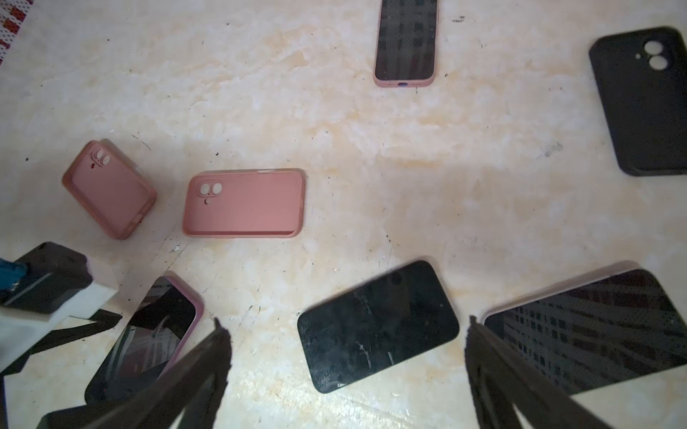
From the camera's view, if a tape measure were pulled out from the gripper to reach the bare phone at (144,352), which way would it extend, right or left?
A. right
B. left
B
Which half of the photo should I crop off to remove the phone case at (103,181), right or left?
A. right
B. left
B
